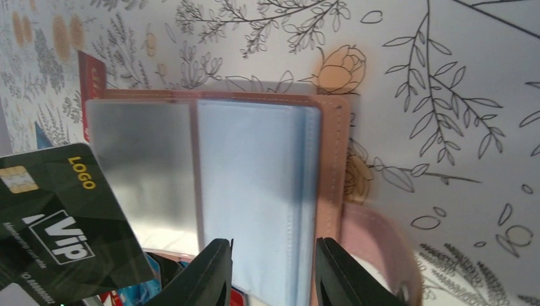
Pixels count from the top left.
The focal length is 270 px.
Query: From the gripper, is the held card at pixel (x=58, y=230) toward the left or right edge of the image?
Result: Left.
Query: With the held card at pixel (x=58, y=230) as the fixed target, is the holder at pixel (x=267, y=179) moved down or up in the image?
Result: Down.
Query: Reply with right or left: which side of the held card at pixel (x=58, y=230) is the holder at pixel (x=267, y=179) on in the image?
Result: Right.
